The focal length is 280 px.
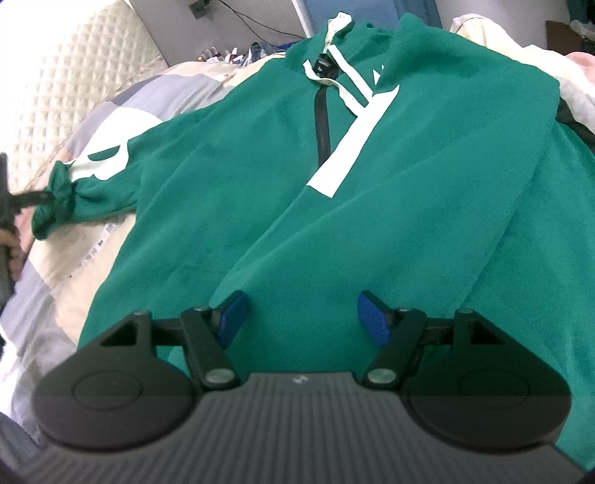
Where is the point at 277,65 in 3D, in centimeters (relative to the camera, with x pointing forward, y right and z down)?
(51.5, -5.3, -36.5)

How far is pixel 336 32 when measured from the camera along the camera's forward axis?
0.517 metres

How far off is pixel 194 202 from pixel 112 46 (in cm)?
88.2

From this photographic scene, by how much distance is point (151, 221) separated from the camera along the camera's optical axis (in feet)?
0.986

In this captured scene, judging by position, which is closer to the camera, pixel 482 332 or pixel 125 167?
pixel 482 332

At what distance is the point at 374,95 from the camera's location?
1.069 feet

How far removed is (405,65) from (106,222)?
576 millimetres

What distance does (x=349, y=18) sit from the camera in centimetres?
53.6

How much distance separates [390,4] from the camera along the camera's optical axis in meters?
0.910

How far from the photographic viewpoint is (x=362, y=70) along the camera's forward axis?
378 millimetres

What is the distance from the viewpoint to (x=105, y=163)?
0.486 m

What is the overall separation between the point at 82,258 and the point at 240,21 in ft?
4.589

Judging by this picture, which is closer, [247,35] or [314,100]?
[314,100]

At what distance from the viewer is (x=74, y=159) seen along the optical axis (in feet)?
1.567

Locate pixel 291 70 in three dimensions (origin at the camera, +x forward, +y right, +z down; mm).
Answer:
(500, -21, -339)

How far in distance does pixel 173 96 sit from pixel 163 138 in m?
0.184

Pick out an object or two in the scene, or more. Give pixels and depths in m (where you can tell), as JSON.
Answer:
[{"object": "wall socket", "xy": [196, 8]}, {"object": "sleeve cuff", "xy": [51, 201]}, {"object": "patchwork bedspread", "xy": [123, 100], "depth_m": 0.606}]

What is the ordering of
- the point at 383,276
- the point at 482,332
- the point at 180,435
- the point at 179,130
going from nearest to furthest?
the point at 180,435, the point at 482,332, the point at 383,276, the point at 179,130
